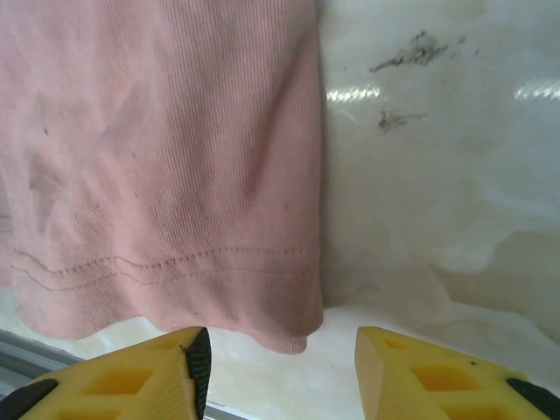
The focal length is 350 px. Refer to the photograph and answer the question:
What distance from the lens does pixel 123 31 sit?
9.8cm

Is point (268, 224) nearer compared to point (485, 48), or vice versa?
point (485, 48)

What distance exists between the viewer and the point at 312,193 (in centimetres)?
9.3

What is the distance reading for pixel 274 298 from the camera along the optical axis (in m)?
0.10

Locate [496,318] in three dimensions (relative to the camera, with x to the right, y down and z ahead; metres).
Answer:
(0.056, 0.027, 0.089)

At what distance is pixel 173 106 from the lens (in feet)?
0.28

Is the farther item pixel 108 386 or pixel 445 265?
pixel 445 265

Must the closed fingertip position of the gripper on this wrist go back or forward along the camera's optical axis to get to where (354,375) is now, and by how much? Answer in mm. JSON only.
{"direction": "forward", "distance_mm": 18}

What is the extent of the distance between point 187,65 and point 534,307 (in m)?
0.10

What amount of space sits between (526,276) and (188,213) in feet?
0.29

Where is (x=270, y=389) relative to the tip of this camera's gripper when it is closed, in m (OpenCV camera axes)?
(-0.004, 0.030, 0.034)

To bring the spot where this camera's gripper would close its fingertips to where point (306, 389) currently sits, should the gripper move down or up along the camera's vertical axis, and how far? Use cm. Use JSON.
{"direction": "down", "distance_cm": 2.7}

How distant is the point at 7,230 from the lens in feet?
0.52

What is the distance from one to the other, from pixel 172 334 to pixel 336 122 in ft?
0.22

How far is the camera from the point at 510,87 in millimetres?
74

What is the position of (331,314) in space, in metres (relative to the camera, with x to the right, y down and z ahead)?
(0.016, 0.032, 0.108)

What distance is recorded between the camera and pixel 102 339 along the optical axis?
0.16m

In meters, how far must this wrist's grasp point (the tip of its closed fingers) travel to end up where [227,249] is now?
0.03

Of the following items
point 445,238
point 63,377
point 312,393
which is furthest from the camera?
point 312,393

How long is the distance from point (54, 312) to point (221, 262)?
0.08m

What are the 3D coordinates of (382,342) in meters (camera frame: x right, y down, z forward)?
(0.024, 0.030, 0.079)

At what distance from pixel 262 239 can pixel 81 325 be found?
0.09m

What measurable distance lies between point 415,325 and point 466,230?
3.1 centimetres

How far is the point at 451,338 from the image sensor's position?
0.311 ft

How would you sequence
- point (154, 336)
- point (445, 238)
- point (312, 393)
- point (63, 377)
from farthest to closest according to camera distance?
point (154, 336), point (312, 393), point (445, 238), point (63, 377)

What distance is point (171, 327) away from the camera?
119 mm

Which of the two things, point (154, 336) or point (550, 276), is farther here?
point (154, 336)
